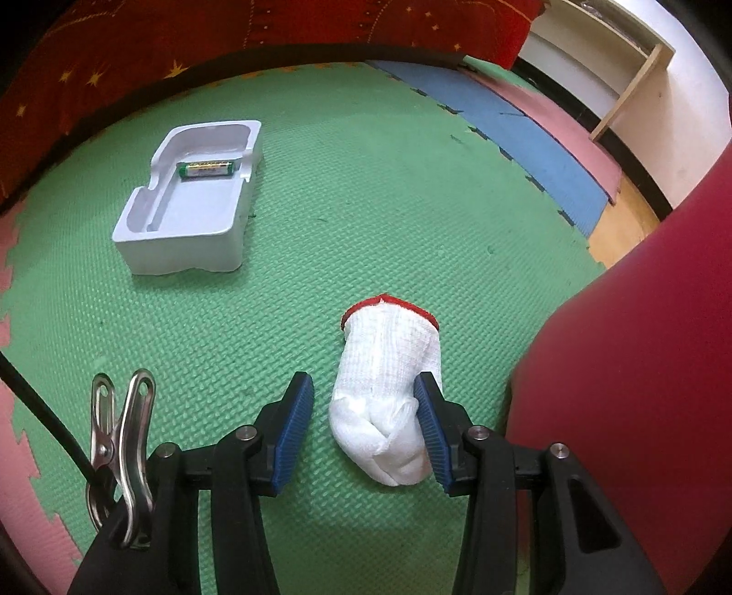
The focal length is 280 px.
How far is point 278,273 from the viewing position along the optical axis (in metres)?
0.151

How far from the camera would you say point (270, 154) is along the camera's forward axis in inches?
7.55

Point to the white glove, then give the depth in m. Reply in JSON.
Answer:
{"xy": [388, 388], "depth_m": 0.112}

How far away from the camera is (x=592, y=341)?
0.087 m

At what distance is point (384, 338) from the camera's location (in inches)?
4.76

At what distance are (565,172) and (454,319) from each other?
429mm

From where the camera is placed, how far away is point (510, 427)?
121 millimetres

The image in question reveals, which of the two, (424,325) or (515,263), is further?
(515,263)

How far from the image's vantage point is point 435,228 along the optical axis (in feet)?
0.641

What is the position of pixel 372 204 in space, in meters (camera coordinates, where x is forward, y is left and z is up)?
(0.190, -0.004, 0.073)

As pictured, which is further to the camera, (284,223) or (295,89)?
(295,89)

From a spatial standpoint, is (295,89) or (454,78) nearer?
(295,89)

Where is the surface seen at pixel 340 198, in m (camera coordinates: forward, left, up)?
(0.186, 0.018, 0.076)

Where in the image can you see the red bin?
(641, 366)

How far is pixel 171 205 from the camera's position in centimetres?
15.1

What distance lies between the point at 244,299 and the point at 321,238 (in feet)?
0.196

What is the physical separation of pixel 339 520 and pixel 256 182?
0.698 feet

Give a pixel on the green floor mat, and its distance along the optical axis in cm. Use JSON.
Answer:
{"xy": [366, 183], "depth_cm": 19.8}

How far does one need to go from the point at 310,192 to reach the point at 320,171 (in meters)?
0.026

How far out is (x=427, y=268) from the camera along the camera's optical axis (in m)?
0.177

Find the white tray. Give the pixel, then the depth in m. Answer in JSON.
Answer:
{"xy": [192, 201], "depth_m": 0.156}

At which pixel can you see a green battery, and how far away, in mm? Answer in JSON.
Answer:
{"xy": [208, 170], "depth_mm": 165}
